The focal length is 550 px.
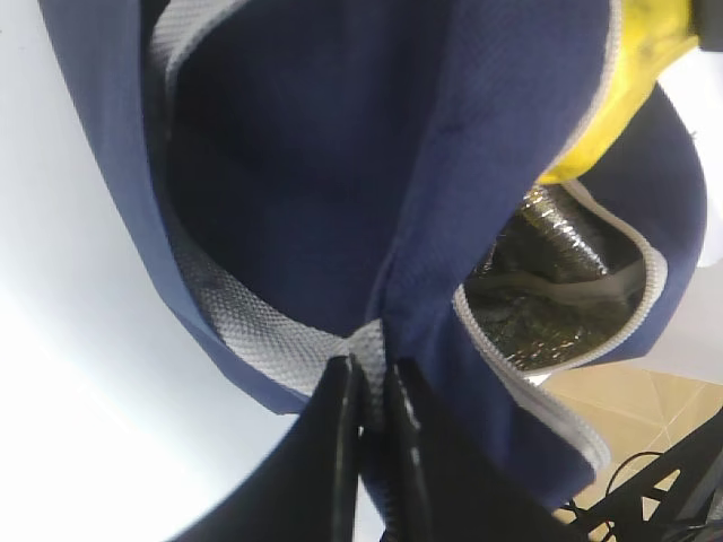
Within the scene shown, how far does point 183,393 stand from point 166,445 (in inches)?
0.97

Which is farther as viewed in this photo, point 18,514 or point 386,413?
point 18,514

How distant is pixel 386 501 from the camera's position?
0.103m

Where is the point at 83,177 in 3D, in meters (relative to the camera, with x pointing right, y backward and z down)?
(-0.121, -0.244, -0.032)

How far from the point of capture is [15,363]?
9.16 inches

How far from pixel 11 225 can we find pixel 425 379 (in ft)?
0.666

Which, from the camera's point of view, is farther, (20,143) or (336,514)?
(20,143)

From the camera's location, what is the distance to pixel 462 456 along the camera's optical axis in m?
0.080

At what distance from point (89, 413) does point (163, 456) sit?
4.0cm

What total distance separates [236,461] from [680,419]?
2.034 metres

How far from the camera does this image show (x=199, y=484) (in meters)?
0.273

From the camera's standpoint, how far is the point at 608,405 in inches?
67.02

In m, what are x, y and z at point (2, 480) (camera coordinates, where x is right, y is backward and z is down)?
(-0.148, -0.231, 0.094)

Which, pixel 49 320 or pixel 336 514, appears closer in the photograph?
pixel 336 514

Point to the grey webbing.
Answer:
(243, 326)

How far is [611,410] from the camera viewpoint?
171.3 centimetres

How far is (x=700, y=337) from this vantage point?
3.860ft

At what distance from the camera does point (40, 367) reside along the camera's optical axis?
0.237 meters
